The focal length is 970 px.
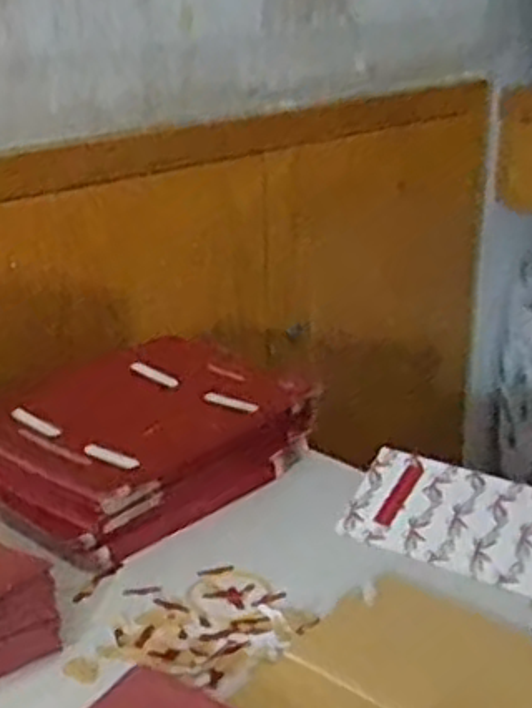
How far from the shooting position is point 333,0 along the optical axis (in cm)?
117.6

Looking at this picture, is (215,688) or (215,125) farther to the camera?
(215,125)

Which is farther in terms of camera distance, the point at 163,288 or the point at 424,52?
the point at 424,52

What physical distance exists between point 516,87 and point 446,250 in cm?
24.7

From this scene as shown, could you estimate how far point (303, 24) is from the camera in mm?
1156

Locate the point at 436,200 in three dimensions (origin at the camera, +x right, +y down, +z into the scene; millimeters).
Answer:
(242, -219, 1423)

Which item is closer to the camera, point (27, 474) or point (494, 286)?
point (27, 474)

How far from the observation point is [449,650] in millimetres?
604

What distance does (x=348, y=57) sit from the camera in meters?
1.222

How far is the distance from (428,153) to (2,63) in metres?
0.680

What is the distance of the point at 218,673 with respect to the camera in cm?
59.7

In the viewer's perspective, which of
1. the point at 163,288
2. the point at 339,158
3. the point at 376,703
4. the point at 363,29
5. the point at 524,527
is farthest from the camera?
the point at 339,158

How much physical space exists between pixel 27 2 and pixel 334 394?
848mm

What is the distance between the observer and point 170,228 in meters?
1.105

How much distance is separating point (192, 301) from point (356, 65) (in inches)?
14.41

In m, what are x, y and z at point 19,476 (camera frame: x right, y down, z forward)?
(-0.196, 0.097, 0.758)

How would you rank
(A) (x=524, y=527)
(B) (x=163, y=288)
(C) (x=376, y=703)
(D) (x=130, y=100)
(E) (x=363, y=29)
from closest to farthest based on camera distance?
(C) (x=376, y=703) → (A) (x=524, y=527) → (D) (x=130, y=100) → (B) (x=163, y=288) → (E) (x=363, y=29)

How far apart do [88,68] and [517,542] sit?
591mm

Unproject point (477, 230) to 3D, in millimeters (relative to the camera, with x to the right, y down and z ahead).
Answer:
(314, -183, 1483)

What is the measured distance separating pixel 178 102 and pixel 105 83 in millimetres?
100

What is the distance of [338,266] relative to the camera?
152.0 cm

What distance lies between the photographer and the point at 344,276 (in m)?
1.524

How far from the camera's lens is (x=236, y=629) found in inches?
25.27
